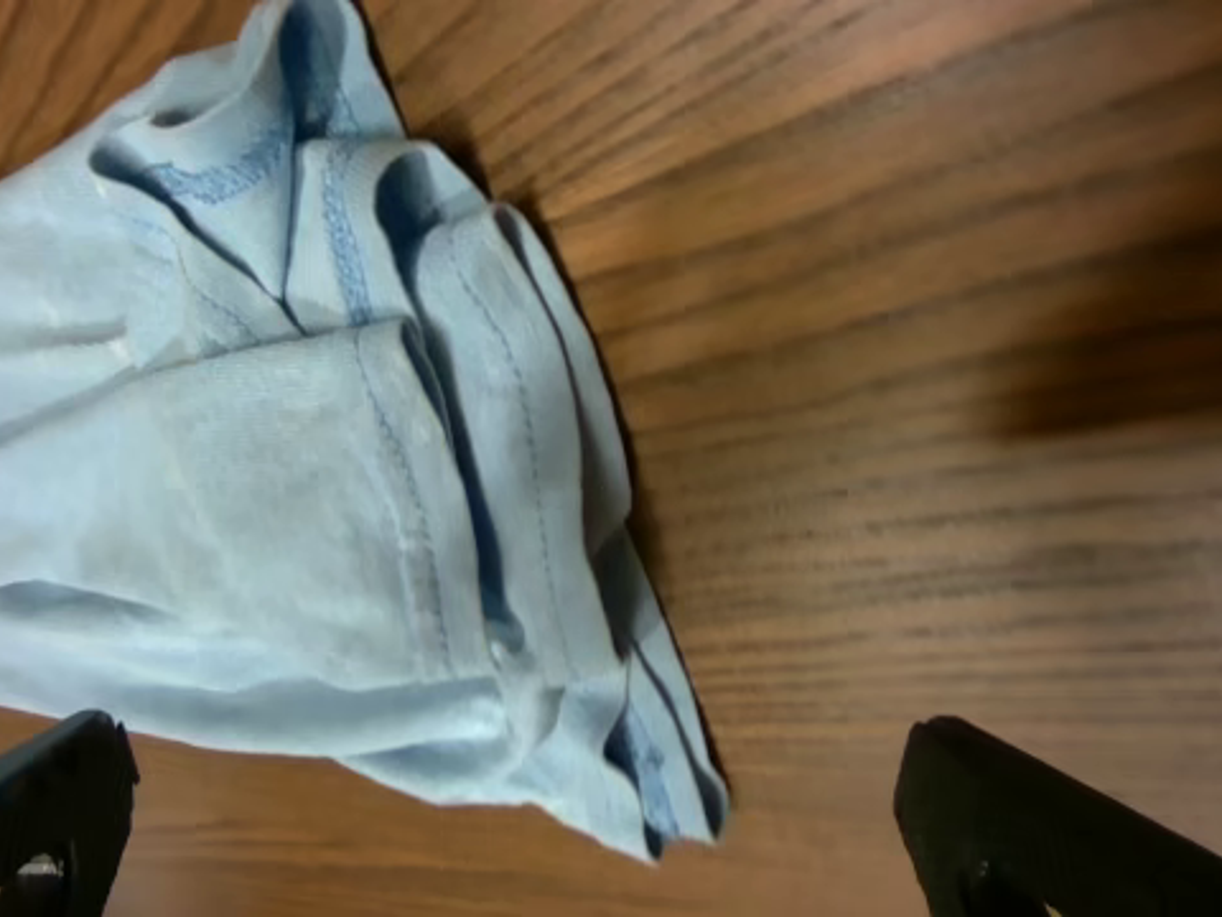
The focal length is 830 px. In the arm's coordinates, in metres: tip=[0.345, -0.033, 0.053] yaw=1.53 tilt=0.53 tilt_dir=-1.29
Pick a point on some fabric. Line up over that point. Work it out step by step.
Fabric: pixel (299, 340)
Going straight down, the gripper lands at: (693, 484)
Gap right in the picture: about -0.079 m
Gap up in the picture: about 0.012 m
Picture right, in the arm's axes = (cos(yaw), sin(yaw)) = (cos(1.53), sin(1.53)) = (0.041, 0.999)
Picture up, in the arm's axes = (-sin(yaw), cos(yaw)) = (-0.999, 0.041)
Move = gap right * picture right + gap up * picture up = -0.079 * (0.041, 0.999) + 0.012 * (-0.999, 0.041) = (-0.015, -0.078) m
Target = tip + move = (0.345, -0.033) + (-0.015, -0.078) = (0.330, -0.111) m
Distance to move = sqrt((-0.015)^2 + (-0.078)^2) = 0.079 m
Already lined up (within 0.02 m)? 0.079 >= 0.02, so no
